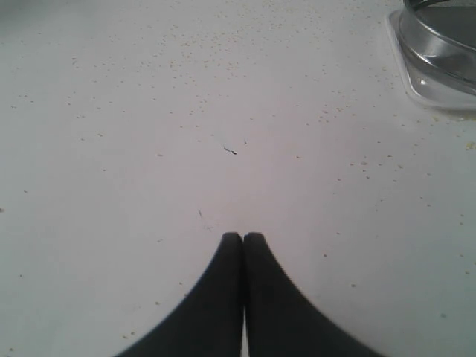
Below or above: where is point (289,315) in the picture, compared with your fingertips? below
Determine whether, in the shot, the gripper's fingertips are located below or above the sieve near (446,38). below
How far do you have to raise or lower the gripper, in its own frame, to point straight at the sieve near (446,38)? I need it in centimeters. up by 6.0 cm
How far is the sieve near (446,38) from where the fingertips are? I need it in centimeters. 31.2 cm
